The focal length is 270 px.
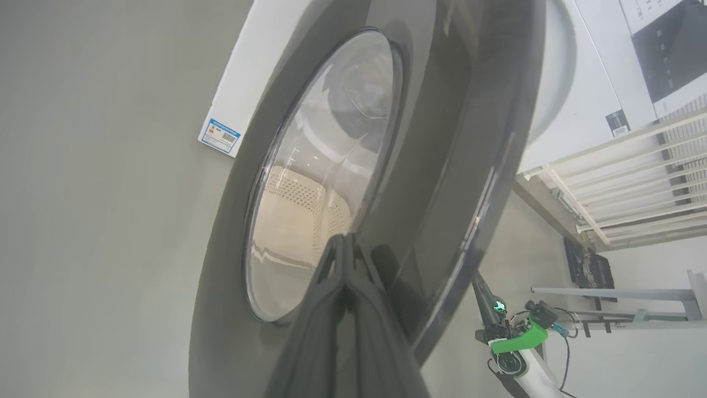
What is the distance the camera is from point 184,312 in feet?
1.692

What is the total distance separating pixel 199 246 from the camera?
567mm

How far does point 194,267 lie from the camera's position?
0.551 meters

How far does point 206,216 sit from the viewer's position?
0.590 metres

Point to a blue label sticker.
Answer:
[220,135]

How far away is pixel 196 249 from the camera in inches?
22.18

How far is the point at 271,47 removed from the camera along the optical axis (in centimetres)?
37.4
